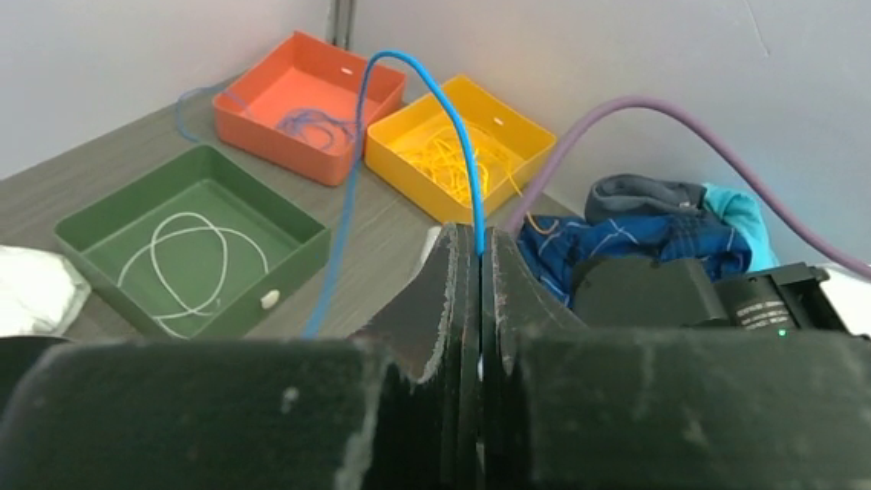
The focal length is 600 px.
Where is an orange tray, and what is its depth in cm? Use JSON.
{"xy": [311, 75], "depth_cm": 91.2}
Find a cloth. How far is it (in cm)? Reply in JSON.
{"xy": [732, 205], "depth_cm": 69.6}
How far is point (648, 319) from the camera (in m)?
0.274
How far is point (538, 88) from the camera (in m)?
0.847
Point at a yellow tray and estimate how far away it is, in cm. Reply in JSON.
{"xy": [518, 144], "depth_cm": 88.6}
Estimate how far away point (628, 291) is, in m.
0.285
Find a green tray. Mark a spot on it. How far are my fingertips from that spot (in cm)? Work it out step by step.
Where the fingertips would meet: pixel (477, 237), depth ≈ 14.9 cm
Green tray: pixel (199, 182), depth ≈ 71.6 cm
Forward = object depth − fingertip depth = 71.6 − 14.9 = 56.7 cm
Right of the fingertips ≈ -34.6 cm
Down from the fingertips ≈ 0.4 cm
Straight-line distance = √(forward² + right² + down²) = √(56.7² + (-34.6)² + 0.4²) = 66.4 cm
